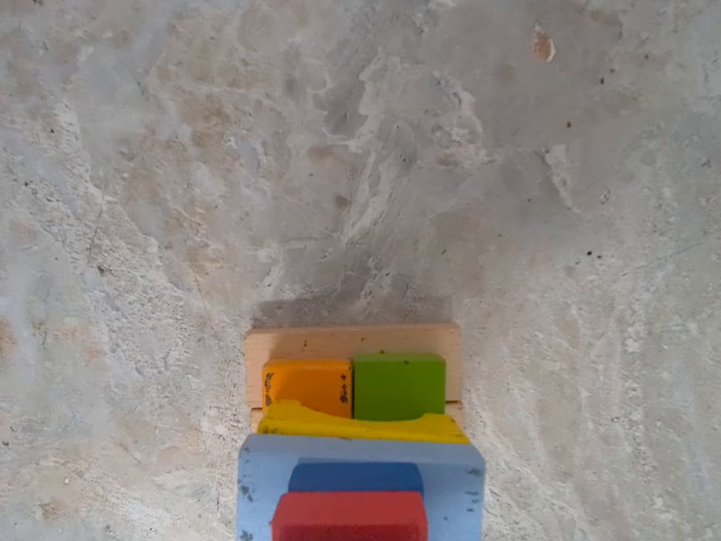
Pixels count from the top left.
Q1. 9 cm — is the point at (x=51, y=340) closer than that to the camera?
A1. No

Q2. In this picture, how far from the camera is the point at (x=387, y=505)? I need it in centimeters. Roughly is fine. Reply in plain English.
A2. Along the camera's viewing axis, the point at (x=387, y=505) is 11 cm out.

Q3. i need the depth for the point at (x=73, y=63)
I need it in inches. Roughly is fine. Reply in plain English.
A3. From where the picture was taken, the point at (x=73, y=63) is about 8 in away.

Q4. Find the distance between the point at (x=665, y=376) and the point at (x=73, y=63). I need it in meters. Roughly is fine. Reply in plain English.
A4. The 3D distance between the point at (x=665, y=376) and the point at (x=73, y=63) comes to 0.24 m.

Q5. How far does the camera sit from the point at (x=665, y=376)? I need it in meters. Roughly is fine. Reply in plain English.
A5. Along the camera's viewing axis, the point at (x=665, y=376) is 0.20 m out.

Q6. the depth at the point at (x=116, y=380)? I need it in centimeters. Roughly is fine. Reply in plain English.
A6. The point at (x=116, y=380) lies at roughly 20 cm from the camera.

